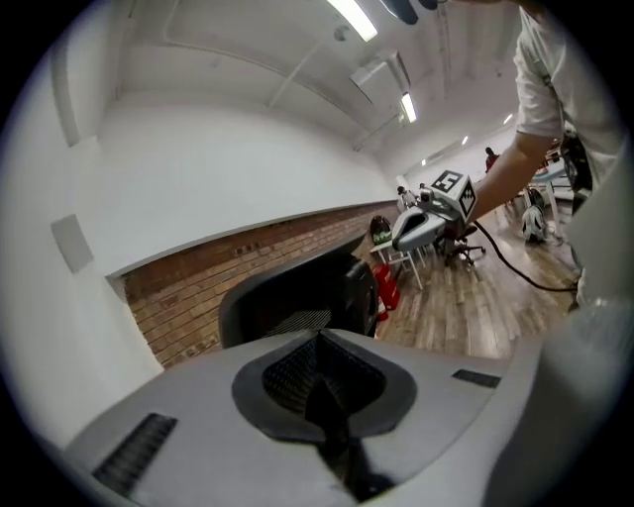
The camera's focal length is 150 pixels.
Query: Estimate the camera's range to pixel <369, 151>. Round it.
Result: around 13 feet
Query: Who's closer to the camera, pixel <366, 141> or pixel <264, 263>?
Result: pixel <264, 263>
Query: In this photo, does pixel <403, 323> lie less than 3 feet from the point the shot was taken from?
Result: no
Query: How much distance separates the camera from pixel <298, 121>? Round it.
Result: around 6 feet
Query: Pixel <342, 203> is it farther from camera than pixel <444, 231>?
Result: yes
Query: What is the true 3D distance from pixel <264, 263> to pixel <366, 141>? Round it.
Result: around 13 feet
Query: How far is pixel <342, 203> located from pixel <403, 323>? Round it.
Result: around 6 feet
